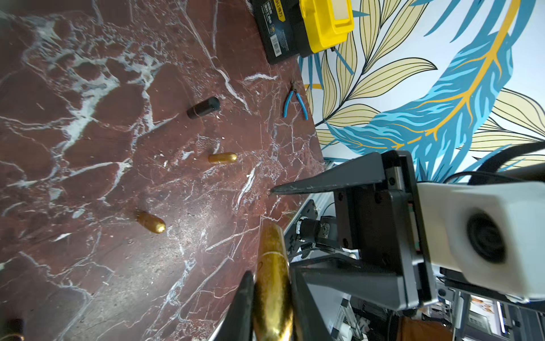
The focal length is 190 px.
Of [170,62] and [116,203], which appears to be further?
[170,62]

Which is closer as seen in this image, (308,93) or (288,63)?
(288,63)

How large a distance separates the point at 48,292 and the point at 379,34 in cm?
77.4

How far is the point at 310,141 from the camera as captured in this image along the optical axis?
0.663 metres

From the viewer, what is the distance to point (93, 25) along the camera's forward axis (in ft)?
0.828

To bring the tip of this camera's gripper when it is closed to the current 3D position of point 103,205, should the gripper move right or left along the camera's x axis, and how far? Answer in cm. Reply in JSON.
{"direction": "left", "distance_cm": 22.9}

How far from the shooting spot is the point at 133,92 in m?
0.285

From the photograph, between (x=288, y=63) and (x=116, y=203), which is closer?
(x=116, y=203)

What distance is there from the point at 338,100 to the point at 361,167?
58.5 centimetres

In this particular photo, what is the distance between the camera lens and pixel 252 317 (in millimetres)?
79

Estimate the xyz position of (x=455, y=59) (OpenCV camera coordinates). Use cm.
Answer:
(43.2, -24.2, 44.7)

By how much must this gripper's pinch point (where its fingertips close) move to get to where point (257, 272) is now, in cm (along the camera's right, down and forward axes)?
(-0.8, 0.0, 0.4)

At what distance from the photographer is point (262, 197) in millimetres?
484

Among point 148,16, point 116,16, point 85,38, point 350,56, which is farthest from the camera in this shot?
point 350,56

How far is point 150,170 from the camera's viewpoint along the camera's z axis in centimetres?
30.0

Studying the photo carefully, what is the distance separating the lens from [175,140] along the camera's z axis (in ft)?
1.081

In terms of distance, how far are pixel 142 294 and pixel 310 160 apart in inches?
21.26

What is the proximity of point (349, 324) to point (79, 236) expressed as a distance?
1.034 m

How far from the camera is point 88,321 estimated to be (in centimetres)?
24.6

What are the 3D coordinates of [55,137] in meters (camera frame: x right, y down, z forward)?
(-0.258, -0.036, 0.227)

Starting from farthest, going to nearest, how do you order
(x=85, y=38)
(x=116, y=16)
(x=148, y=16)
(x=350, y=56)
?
(x=350, y=56), (x=148, y=16), (x=116, y=16), (x=85, y=38)

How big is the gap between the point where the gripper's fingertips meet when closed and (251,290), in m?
0.016

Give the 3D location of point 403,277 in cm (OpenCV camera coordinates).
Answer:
(8.6, 6.6, 12.5)

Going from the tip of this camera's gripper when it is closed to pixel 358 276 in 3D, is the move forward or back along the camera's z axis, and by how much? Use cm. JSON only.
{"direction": "forward", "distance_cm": 2.9}

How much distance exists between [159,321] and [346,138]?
69.4 centimetres

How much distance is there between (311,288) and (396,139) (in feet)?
1.751

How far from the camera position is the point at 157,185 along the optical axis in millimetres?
308
